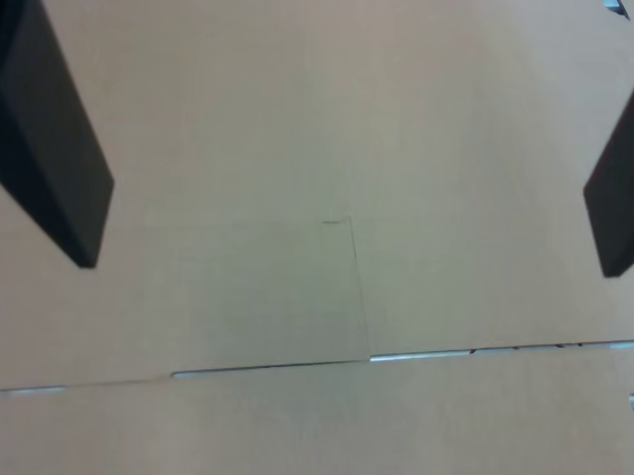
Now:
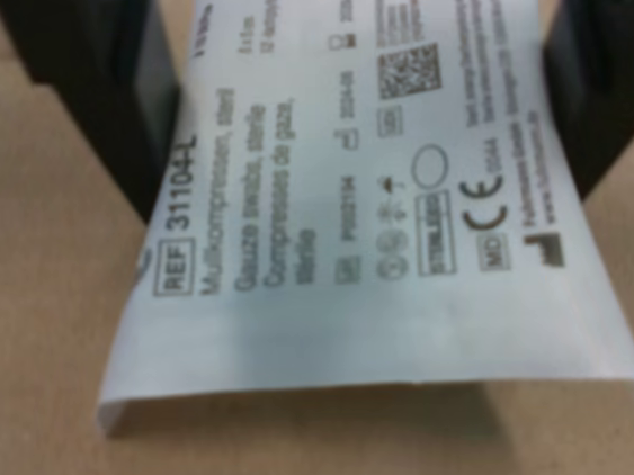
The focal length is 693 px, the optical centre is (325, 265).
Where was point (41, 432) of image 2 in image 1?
out of view
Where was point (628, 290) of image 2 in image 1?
out of view
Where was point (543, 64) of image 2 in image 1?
out of view
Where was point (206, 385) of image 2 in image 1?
out of view
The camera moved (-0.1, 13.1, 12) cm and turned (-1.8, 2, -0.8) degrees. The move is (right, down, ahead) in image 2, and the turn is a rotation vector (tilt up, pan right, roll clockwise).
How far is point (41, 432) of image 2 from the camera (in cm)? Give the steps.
Same point in image 1: out of view, so can't triangulate
Depth by eye: about 9.6 cm
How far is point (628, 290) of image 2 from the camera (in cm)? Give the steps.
Same point in image 1: out of view, so can't triangulate
Depth by eye: about 12.0 cm
